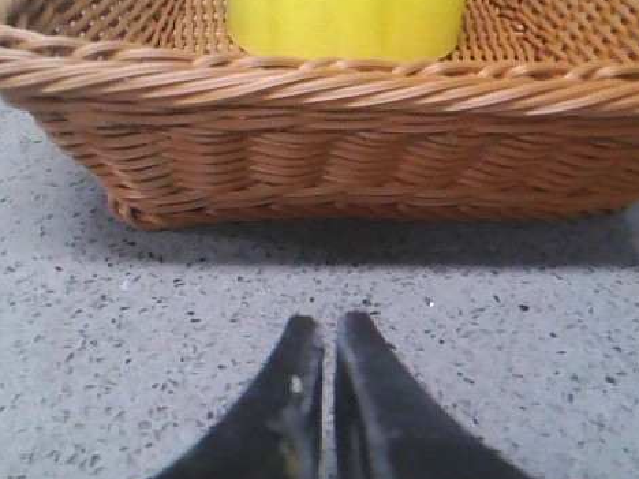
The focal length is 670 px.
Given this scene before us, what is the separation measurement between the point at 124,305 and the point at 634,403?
131 mm

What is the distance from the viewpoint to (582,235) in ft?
0.709

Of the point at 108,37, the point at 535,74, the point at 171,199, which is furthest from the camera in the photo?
the point at 108,37

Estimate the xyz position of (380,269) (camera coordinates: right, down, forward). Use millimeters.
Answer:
(18, 9, 199)

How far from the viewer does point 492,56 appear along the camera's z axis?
0.303 metres

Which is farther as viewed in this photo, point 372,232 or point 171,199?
point 372,232

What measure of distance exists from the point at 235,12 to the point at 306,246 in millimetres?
130

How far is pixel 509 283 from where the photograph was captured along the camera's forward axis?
7.75 inches

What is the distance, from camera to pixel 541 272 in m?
0.201

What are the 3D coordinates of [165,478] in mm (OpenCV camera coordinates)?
(-15, 23, 66)

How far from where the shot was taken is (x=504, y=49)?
12.18 inches

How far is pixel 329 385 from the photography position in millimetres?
159

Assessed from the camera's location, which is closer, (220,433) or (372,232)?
(220,433)

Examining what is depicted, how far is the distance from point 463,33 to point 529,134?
17.7 cm

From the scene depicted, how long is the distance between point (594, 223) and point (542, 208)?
0.026 m

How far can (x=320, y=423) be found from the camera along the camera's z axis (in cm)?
9.6

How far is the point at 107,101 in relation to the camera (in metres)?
0.152

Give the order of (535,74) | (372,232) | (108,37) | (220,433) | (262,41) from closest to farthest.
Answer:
(220,433), (535,74), (372,232), (108,37), (262,41)

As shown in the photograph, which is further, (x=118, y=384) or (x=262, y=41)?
(x=262, y=41)

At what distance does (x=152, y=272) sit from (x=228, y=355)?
0.127 ft

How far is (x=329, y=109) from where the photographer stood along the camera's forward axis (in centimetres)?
15.3

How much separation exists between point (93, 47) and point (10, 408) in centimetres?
8.4

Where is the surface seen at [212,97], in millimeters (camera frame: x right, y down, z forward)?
(-24, -31, 147)
